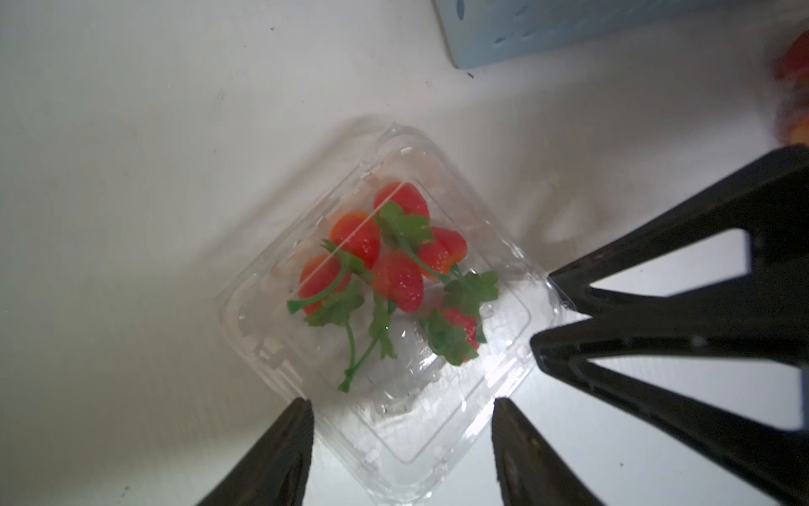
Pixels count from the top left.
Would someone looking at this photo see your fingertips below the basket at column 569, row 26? yes
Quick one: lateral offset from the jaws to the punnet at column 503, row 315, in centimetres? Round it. right 5 centimetres
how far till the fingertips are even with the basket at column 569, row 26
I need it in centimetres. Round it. about 11 centimetres
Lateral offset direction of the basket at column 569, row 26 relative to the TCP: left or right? right
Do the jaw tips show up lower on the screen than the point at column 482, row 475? no
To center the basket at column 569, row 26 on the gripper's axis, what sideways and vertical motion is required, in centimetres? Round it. right 8 centimetres, up 12 centimetres
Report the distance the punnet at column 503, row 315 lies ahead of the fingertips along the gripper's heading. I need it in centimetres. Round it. about 5 centimetres
